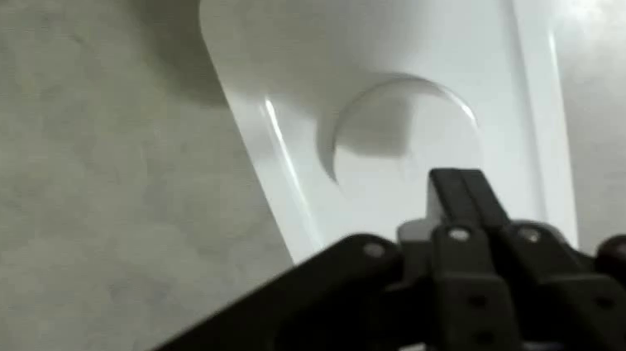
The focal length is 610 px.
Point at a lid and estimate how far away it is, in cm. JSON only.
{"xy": [360, 23], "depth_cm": 18.2}
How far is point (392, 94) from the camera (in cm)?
19.0
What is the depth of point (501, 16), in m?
0.180
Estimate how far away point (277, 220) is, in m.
0.208
